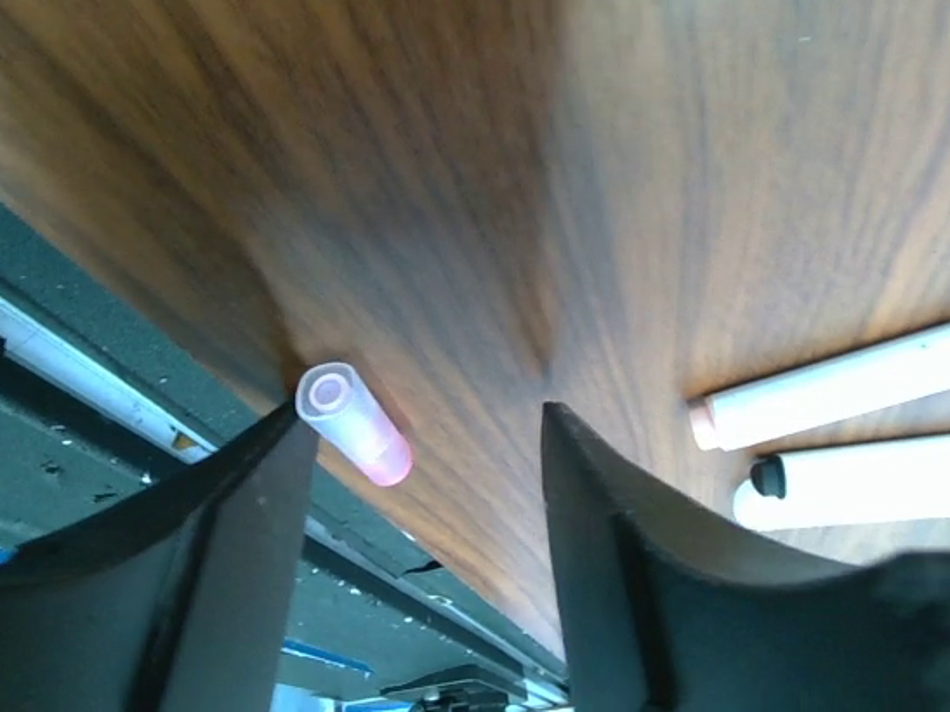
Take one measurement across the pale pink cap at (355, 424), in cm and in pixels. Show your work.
True size ~ 1.2 cm
Edge pixels: (335, 444), (377, 403)
Apparent size = sqrt((377 - 335)**2 + (444 - 403)**2) = 59 px
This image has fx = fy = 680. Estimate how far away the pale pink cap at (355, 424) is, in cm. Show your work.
Distance from the camera = focal length * true size / apparent size = 680 * 1.2 / 59 = 13.8 cm
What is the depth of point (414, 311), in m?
0.123
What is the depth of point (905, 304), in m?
0.141
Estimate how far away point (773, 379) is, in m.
0.156
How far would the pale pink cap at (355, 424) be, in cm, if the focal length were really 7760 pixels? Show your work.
Distance from the camera = focal length * true size / apparent size = 7760 * 1.2 / 59 = 157.8 cm
